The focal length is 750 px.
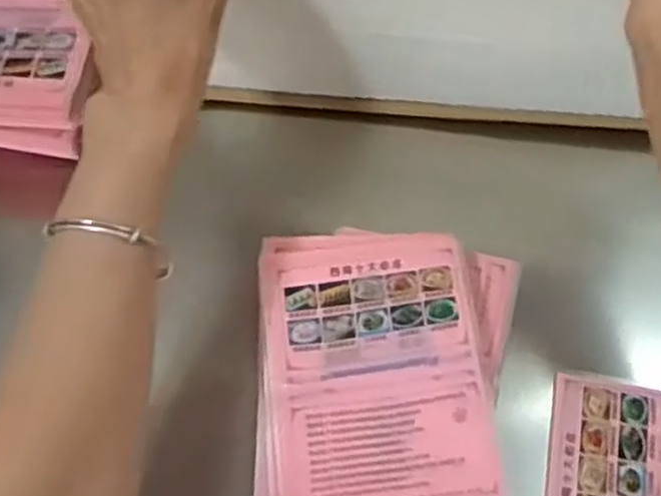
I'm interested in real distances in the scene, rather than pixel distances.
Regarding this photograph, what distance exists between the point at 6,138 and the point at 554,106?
36.3 cm

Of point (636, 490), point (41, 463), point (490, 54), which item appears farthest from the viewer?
point (490, 54)

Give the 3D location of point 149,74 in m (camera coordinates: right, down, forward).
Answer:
(-0.086, -0.084, 0.374)

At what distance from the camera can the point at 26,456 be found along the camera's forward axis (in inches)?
12.89

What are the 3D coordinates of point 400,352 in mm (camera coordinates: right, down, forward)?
(44, 64, 456)

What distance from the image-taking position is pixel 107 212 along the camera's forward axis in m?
0.377

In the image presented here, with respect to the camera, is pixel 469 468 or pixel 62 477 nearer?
pixel 62 477

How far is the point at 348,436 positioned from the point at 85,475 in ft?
0.515

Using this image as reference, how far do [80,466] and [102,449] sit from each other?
1.2 centimetres

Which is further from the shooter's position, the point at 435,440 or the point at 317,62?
the point at 317,62

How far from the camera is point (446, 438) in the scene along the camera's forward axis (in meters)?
0.433

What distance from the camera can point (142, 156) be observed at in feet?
1.226

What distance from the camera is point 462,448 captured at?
0.428 metres

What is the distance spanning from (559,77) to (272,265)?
228mm

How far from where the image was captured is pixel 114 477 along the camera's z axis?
13.53 inches

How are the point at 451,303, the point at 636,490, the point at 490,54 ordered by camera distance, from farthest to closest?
the point at 490,54, the point at 451,303, the point at 636,490

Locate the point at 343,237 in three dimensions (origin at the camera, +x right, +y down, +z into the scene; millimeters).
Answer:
(10, -6, 491)

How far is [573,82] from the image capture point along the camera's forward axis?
0.492m

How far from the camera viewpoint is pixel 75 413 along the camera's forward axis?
1.102 feet

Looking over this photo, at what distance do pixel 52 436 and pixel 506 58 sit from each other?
0.362 m

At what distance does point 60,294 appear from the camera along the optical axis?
347 mm

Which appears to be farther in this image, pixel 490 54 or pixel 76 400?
pixel 490 54

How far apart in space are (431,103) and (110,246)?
274mm
